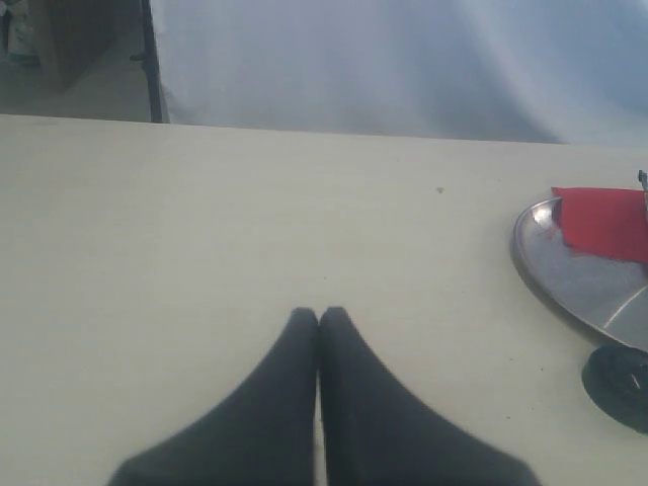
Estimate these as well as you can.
Input: What's the camera depth reading for pixel (28, 57) in centimeters? Just the number.
Output: 201.4
Input: Is pixel (376, 377) more remote from the camera than pixel (256, 48)? Answer yes or no.
Output: No.
Input: the depth at pixel (63, 109) in centimeters? Just the number.
Output: 171.1
Input: What is the depth value of pixel (211, 172) in centimeters? Just the number.
Output: 57.0
Input: What distance is there between pixel (28, 57) and pixel (63, 109) in centimeters? Just the number.
Output: 50.5
Input: How much more distant from the viewpoint is pixel (345, 215) than pixel (366, 359) in centimeters? Just the number.
Output: 43.2
